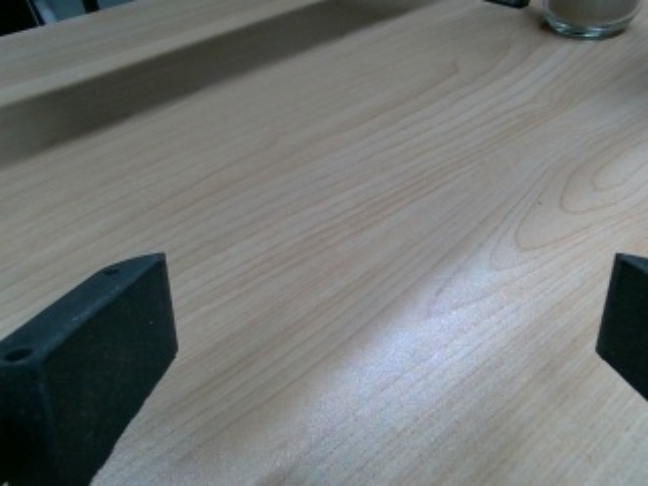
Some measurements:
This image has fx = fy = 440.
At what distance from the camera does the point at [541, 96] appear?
Around 10.3 inches.

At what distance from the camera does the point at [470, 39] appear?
Around 13.1 inches.

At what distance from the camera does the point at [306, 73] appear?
Around 12.1 inches.

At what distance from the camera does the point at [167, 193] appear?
Around 8.7 inches.

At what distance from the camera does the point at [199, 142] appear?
Around 9.9 inches.

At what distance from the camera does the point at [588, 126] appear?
Around 9.2 inches.

